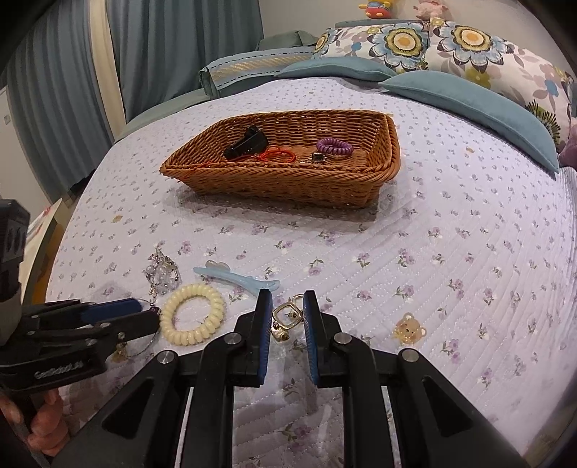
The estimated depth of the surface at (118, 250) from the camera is 218 mm.
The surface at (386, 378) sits 63 mm from the camera.
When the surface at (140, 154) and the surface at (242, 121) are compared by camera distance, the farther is the surface at (140, 154).
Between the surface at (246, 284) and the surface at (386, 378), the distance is 128 mm.
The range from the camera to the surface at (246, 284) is 170 mm.
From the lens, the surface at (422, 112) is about 440 mm away.
